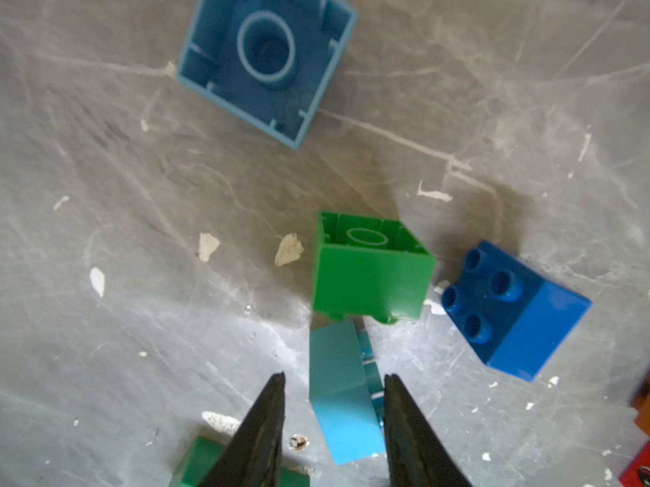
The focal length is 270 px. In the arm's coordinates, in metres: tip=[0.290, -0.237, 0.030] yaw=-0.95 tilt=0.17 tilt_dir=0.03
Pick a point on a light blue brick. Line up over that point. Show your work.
Light blue brick: pixel (343, 396)
Where the gripper would land: (330, 390)
Gap right in the picture ~ 0.004 m
Gap up in the picture ~ 0.006 m, after correcting for the viewing angle (in raw pixels, the point is below the landing spot)
Picture right, in the arm's axes = (cos(yaw), sin(yaw)) = (cos(-0.95), sin(-0.95)) = (0.582, -0.813)
Picture up, in the arm's axes = (-sin(yaw), cos(yaw)) = (0.813, 0.582)
Move = gap right * picture right + gap up * picture up = 0.004 * (0.582, -0.813) + 0.006 * (0.813, 0.582) = (0.007, 0.000) m
New position = tip + move = (0.290, -0.237) + (0.007, 0.000) = (0.297, -0.237) m
Distance to move = sqrt(0.007**2 + 0.000**2) = 0.007 m
Already lined up (within 0.02 m)? 0.007 < 0.02, so yes
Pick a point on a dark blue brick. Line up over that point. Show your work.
Dark blue brick: pixel (512, 307)
Where the gripper would land: (330, 390)
Gap right in the picture ~ 0.057 m
Gap up in the picture ~ 0.031 m
Picture right, in the arm's axes = (cos(yaw), sin(yaw)) = (cos(-0.95), sin(-0.95)) = (0.582, -0.813)
Picture up, in the arm's axes = (-sin(yaw), cos(yaw)) = (0.813, 0.582)
Move = gap right * picture right + gap up * picture up = 0.057 * (0.582, -0.813) + 0.031 * (0.813, 0.582) = (0.058, -0.028) m
New position = tip + move = (0.290, -0.237) + (0.058, -0.028) = (0.348, -0.265) m
Distance to move = sqrt(0.058**2 + (-0.028)**2) = 0.064 m
Already lined up (within 0.02 m)? 0.064 >= 0.02, so no
